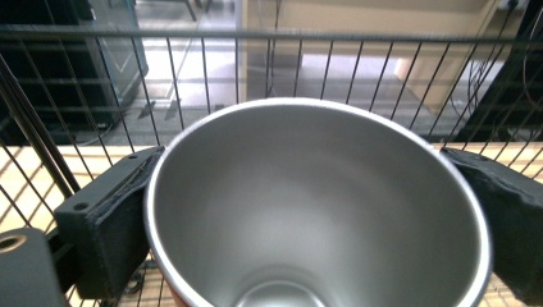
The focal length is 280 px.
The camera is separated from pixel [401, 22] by 4.4 feet.
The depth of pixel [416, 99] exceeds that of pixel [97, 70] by 2.5 feet.
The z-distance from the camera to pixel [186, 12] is 9.6 feet.
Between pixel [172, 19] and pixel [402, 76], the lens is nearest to pixel [402, 76].
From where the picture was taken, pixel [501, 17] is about 4.4 feet away.
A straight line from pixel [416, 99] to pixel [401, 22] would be 2.2 feet long.
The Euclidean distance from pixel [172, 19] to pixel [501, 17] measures 8.6 feet.
